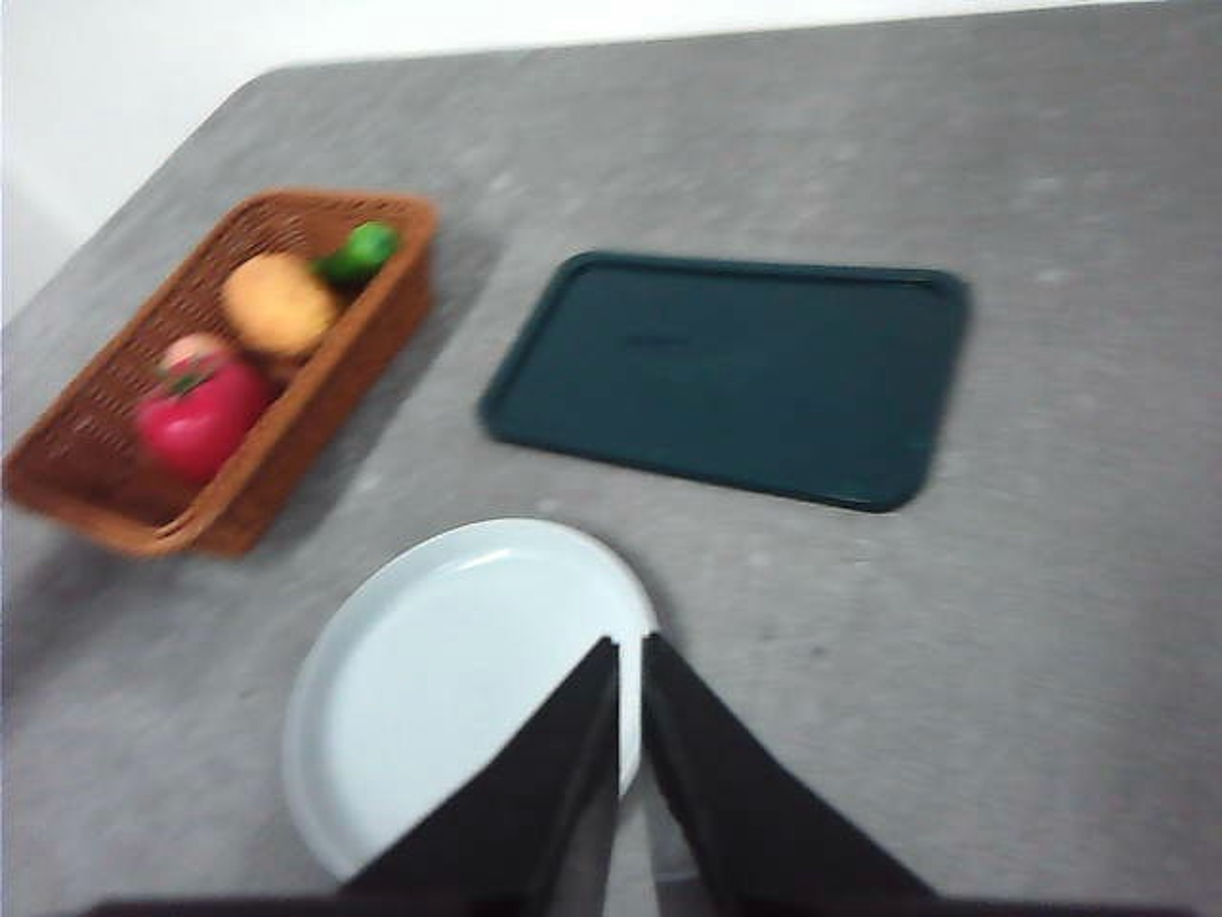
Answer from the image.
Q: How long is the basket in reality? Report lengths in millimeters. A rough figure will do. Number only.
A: 286
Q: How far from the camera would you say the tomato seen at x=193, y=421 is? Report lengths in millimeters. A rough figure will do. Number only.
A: 511
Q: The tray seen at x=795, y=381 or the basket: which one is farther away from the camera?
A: basket
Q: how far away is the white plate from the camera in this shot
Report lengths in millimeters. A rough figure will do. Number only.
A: 439
